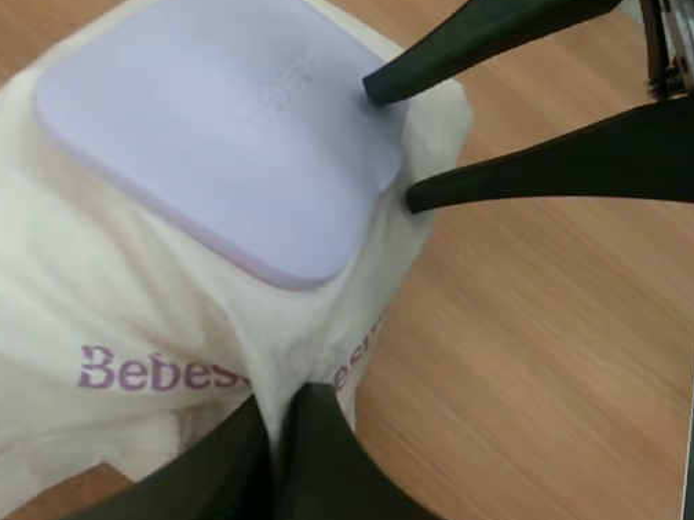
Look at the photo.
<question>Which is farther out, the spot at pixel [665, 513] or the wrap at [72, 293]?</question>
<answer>the spot at pixel [665, 513]</answer>
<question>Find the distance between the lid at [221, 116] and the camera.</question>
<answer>11.8 cm</answer>
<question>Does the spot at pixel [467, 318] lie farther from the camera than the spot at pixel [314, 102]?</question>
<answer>yes</answer>
